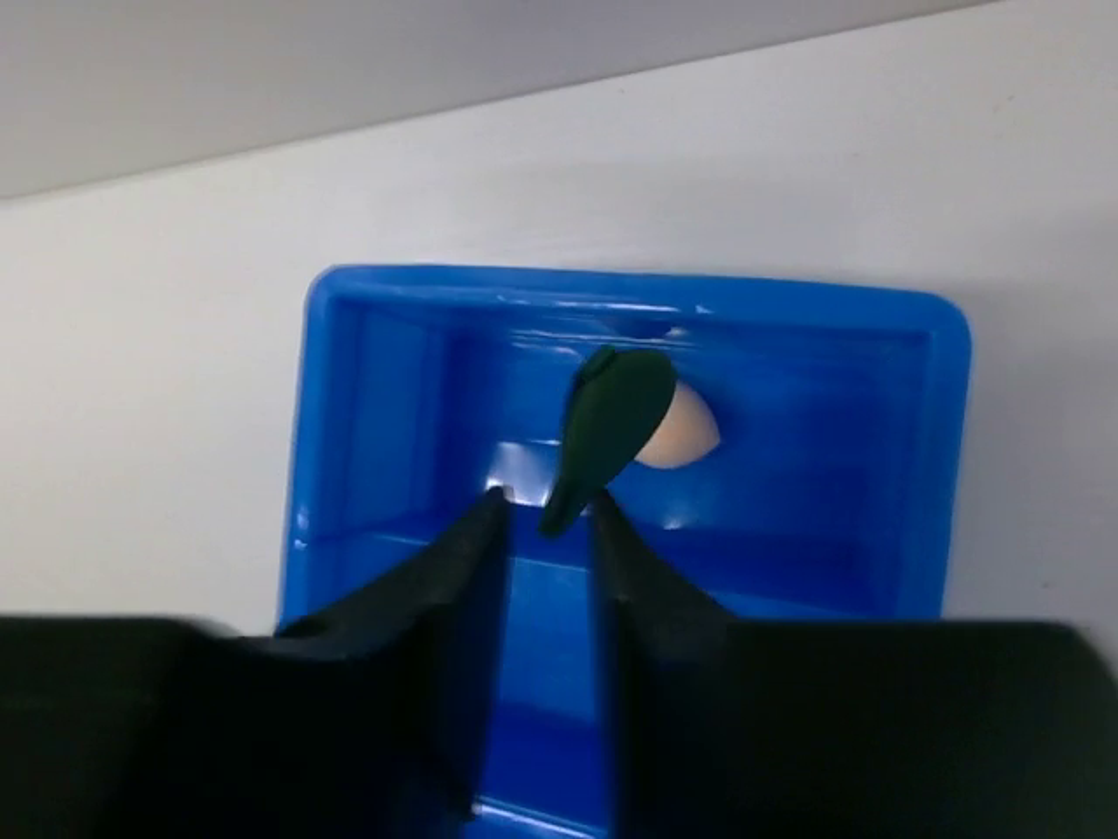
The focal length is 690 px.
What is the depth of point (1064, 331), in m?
0.238
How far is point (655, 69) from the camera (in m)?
0.281
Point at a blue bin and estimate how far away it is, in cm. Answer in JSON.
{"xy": [332, 437], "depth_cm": 23.3}
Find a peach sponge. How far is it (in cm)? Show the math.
Pixel: (685, 434)
Edge pixels: (666, 470), (704, 401)
Size in pixels = √((704 - 666)² + (470 - 401)²) = 79 px
Real size ≈ 3.0 cm
Depth = focal length × real size / size in pixels = 690 × 3.0 / 79 = 26.2 cm
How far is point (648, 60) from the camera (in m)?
0.276
